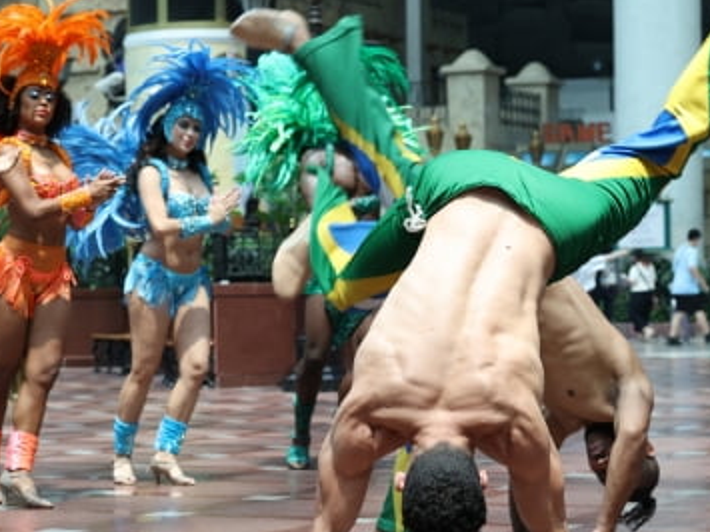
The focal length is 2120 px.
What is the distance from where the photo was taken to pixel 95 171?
10.9 metres

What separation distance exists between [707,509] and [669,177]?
3039mm

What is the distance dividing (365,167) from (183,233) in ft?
9.70

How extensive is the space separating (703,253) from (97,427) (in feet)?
78.3

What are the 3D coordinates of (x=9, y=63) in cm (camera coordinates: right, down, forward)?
(-162, -95, 1001)

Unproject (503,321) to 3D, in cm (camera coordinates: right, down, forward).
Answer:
(38, 14, 541)

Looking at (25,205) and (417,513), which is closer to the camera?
(417,513)

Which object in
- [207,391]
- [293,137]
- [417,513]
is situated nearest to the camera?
[417,513]

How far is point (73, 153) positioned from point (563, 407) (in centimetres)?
487

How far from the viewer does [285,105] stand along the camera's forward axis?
449 inches

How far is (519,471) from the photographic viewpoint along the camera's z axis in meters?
5.33

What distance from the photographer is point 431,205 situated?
592cm

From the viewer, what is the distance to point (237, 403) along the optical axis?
1798 centimetres

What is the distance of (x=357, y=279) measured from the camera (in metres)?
6.59

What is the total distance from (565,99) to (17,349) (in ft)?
160

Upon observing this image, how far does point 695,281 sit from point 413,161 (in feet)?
70.9

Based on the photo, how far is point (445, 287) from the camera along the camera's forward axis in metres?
5.43

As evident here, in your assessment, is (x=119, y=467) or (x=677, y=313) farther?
(x=677, y=313)

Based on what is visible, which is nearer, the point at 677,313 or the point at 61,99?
the point at 61,99

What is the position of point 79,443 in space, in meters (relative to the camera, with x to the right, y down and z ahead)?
(-1.78, 1.14, 13.77)

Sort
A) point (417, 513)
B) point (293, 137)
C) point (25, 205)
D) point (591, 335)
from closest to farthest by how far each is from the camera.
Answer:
point (417, 513), point (591, 335), point (25, 205), point (293, 137)

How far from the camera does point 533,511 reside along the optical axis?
5390 millimetres

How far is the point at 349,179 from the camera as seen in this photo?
1080cm
